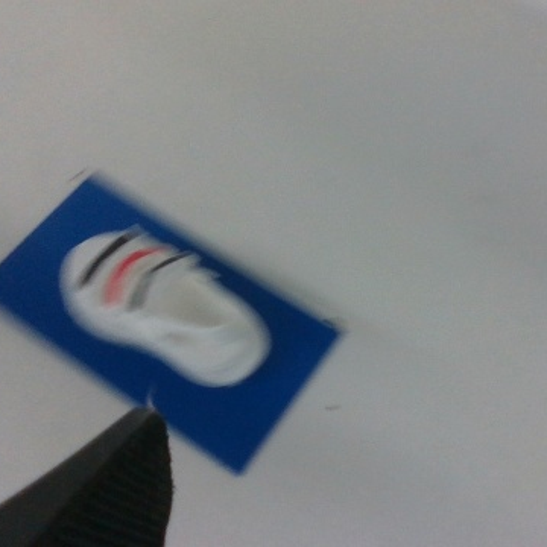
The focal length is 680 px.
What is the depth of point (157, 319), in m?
0.354
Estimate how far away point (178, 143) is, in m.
0.465
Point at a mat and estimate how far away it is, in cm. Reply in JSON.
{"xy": [266, 386], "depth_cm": 38.3}
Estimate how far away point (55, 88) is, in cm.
48.8
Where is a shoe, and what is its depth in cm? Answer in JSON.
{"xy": [160, 304], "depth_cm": 35.7}
